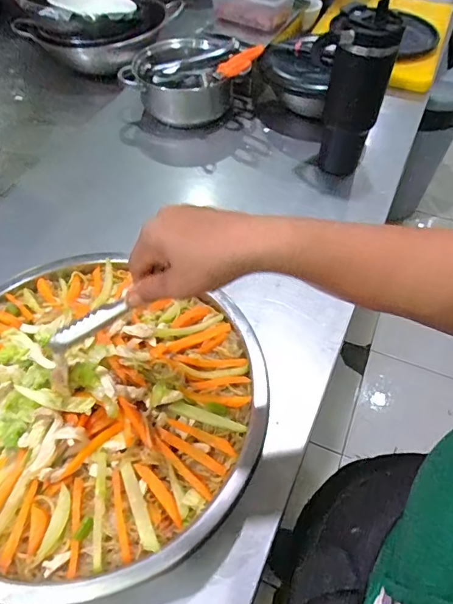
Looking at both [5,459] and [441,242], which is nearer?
[441,242]

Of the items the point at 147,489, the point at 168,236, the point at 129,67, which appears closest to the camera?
the point at 168,236

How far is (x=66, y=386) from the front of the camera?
410mm

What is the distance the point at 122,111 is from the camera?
87.1cm

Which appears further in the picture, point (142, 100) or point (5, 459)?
point (142, 100)

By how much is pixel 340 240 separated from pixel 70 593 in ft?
1.173

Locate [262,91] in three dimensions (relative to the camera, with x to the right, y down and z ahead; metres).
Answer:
(0.072, -0.427, 0.890)

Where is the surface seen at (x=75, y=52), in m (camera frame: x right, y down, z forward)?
(-0.366, -0.603, 1.064)

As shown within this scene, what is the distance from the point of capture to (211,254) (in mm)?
307

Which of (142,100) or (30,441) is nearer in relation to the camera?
(30,441)

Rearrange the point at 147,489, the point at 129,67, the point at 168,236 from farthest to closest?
1. the point at 129,67
2. the point at 147,489
3. the point at 168,236

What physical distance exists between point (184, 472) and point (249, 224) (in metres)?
0.245

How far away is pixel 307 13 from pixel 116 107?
1.928 feet

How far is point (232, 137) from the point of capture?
87.2 centimetres

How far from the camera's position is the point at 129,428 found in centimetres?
42.1

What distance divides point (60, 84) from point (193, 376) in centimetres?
103.6

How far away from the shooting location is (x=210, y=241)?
30.8 cm

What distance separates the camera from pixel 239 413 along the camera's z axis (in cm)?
45.4

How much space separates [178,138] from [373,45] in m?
0.404

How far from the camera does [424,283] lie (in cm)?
31.6

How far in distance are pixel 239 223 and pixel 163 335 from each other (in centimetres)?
20.6

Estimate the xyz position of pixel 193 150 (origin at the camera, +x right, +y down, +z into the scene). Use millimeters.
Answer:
(-65, -304, 880)

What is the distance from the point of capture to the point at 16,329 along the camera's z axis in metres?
0.496
